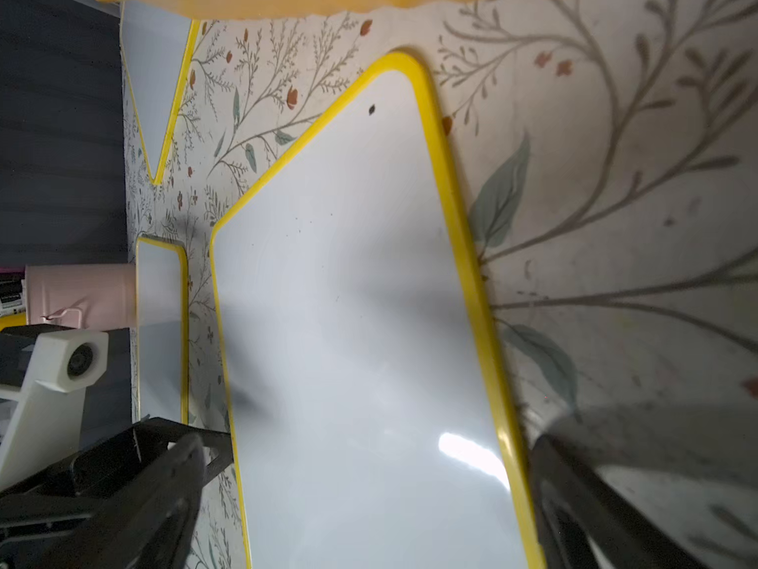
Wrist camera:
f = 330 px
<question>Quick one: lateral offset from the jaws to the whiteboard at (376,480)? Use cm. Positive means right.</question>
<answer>0.2</answer>
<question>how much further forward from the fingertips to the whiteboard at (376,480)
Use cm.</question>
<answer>2.7</answer>
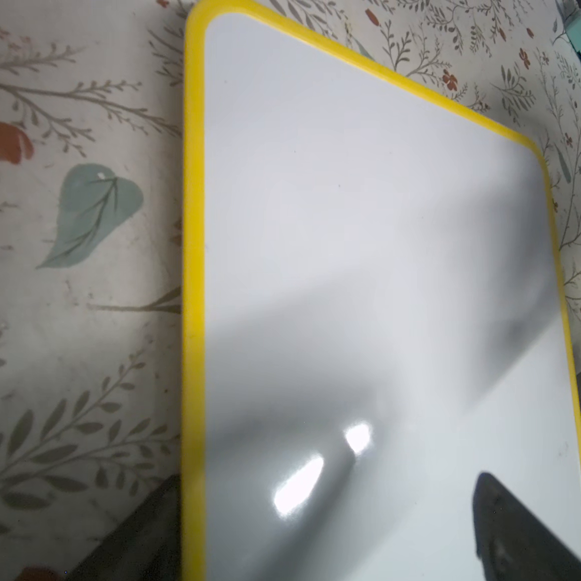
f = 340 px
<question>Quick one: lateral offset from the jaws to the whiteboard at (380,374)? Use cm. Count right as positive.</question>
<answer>2.0</answer>
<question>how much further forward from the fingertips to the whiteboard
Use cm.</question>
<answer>4.3</answer>
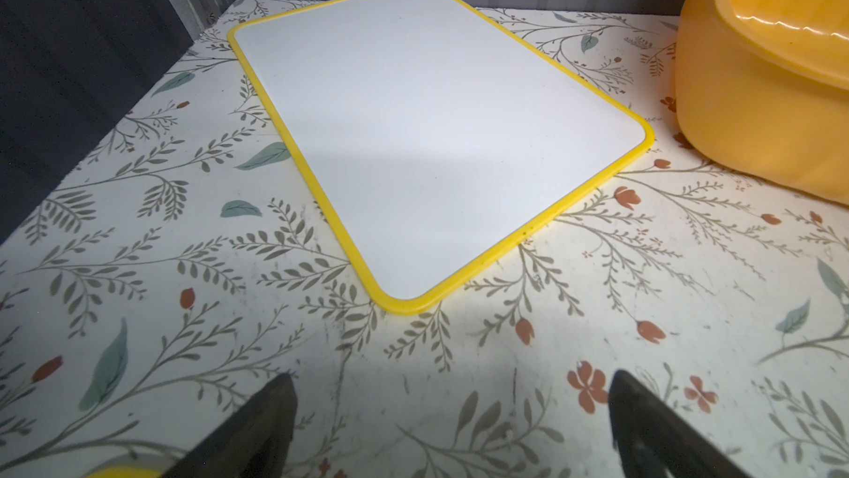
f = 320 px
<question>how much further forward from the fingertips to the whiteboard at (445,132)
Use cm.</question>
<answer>14.9</answer>
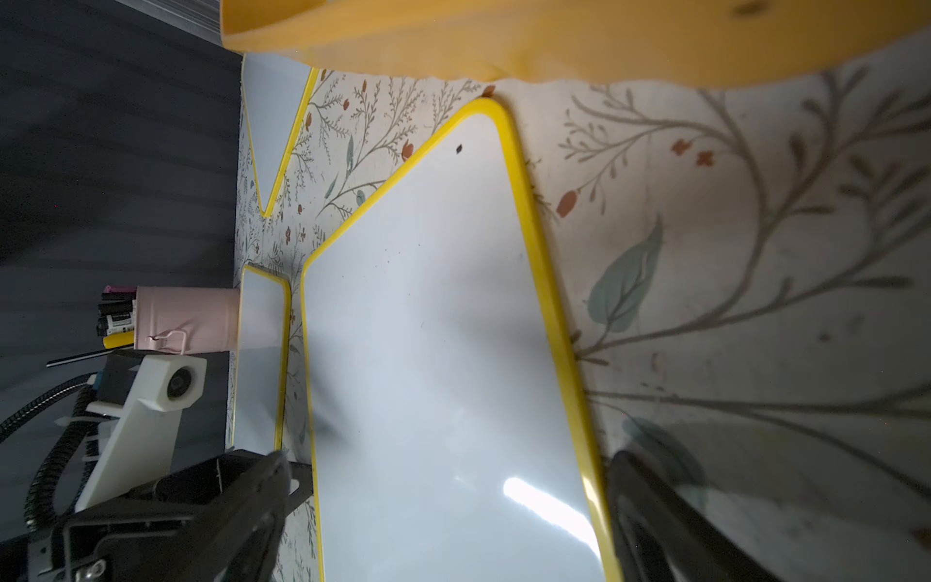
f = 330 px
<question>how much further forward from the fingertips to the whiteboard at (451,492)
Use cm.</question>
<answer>2.8</answer>
